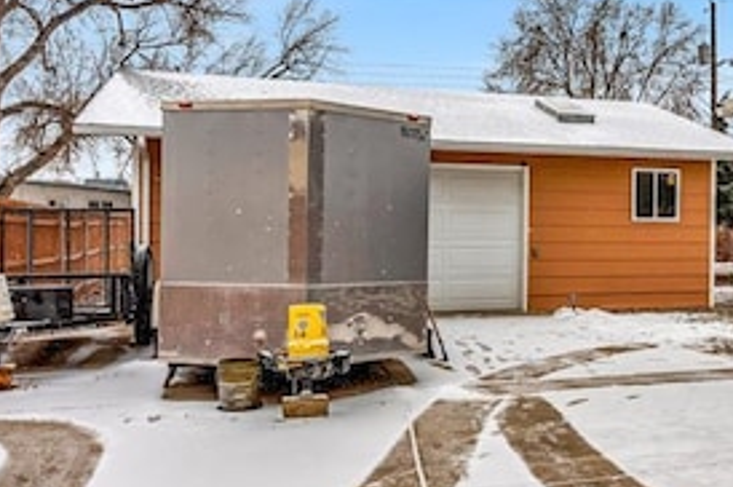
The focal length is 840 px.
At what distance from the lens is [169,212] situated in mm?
6747

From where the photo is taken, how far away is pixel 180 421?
5911 mm

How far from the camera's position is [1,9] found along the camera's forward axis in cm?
2154

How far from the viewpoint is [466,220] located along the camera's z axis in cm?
1127

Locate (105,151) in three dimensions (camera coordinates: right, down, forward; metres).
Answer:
(-6.30, -2.34, 22.74)

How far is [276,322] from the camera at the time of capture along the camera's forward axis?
6.41 meters

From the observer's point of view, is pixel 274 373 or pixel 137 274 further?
pixel 137 274

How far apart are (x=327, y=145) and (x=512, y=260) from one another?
18.1 ft

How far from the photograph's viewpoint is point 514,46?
29288 mm

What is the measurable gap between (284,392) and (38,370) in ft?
8.59

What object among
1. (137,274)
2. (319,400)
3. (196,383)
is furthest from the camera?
(137,274)

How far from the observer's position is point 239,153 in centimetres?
655

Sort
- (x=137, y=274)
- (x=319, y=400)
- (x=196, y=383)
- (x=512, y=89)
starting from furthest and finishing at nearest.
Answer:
(x=512, y=89) → (x=137, y=274) → (x=196, y=383) → (x=319, y=400)

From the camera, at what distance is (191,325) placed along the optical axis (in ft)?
21.8

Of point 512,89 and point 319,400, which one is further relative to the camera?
point 512,89

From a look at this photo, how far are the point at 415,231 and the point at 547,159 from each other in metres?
4.83

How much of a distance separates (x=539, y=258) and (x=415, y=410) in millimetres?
5864

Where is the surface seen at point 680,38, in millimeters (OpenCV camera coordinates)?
(11337, -7399, 28789)

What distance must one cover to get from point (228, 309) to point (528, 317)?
5.49 metres

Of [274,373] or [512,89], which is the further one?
[512,89]

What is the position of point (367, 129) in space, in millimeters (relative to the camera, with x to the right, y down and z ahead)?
(49, -896, 6724)

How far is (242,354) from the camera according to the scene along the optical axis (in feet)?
21.4

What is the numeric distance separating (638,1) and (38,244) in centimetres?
2312
